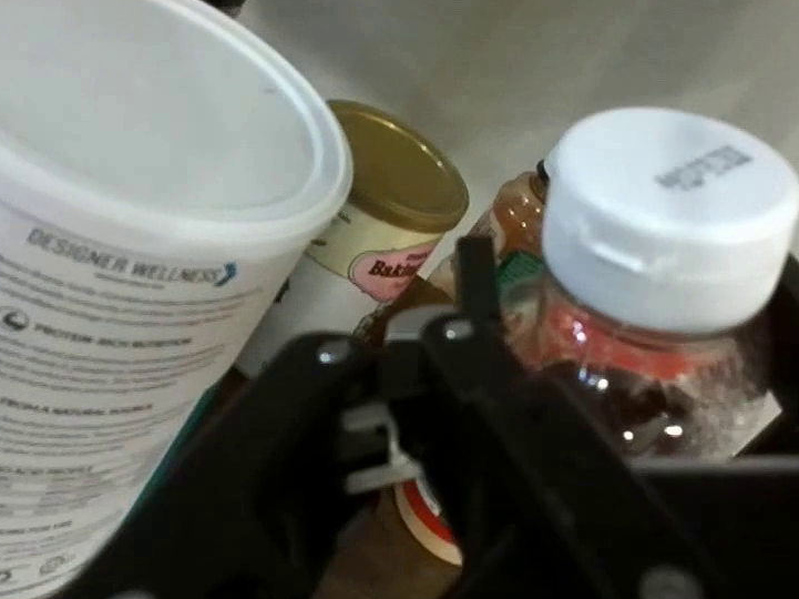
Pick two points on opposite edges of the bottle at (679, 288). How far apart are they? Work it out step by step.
Actual size ≈ 3.8 cm
Edges: (546, 264), (765, 304)
Size in the image = sqrt((765 - 546)^2 + (304 - 264)^2) = 223 px
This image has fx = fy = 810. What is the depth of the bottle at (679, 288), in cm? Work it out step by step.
Depth = focal length * actual size / size in the image = 810 * 3.8 / 223 = 13.8 cm
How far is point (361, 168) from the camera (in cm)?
29.2
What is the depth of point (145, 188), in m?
0.16
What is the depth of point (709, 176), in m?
0.14
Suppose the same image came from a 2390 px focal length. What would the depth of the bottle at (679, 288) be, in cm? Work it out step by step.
Depth = focal length * actual size / size in the image = 2390 * 3.8 / 223 = 40.7 cm
